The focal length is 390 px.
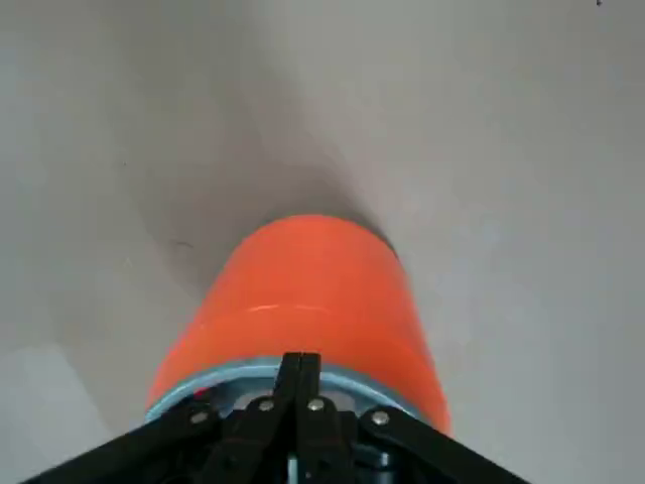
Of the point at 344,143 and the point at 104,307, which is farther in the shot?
the point at 104,307

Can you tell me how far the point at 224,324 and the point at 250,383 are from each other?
1.43 inches

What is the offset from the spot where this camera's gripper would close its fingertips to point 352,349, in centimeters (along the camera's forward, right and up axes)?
(1.6, 2.1, 0.6)

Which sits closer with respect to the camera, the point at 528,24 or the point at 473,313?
the point at 528,24

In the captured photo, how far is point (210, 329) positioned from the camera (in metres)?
0.192

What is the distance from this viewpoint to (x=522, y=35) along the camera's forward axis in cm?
29.9

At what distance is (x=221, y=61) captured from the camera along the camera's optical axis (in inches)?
12.27

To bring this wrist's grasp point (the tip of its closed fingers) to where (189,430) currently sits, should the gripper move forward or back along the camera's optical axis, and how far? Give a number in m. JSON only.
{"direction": "back", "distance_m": 0.057}

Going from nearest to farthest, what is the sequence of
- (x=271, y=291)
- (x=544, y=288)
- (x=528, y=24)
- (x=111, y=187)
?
(x=271, y=291) → (x=528, y=24) → (x=111, y=187) → (x=544, y=288)

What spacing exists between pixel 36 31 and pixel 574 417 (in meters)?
0.626

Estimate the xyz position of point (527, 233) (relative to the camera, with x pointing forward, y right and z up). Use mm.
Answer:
(354, 185, 13)

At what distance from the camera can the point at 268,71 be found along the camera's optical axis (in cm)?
31.4

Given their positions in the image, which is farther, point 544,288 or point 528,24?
point 544,288

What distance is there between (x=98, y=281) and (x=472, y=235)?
361 millimetres

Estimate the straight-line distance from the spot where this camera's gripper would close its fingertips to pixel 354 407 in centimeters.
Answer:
2.6

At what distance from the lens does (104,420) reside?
0.441 m

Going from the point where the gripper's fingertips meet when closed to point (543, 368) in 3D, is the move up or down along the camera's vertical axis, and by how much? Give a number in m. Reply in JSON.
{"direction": "down", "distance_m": 0.075}

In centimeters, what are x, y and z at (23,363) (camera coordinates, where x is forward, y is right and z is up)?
(41.5, -32.2, -12.4)

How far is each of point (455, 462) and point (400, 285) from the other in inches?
7.86

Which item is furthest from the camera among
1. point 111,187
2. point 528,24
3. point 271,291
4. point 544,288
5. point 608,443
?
point 608,443

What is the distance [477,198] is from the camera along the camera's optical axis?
34.5 centimetres

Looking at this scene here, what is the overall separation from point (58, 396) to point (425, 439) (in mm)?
478

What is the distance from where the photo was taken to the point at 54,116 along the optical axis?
331 millimetres

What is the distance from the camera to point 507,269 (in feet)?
1.204

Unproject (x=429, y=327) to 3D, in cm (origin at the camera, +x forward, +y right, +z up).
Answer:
(39.1, 10.6, -8.0)

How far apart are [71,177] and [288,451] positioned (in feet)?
1.121

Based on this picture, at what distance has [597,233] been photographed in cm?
35.2
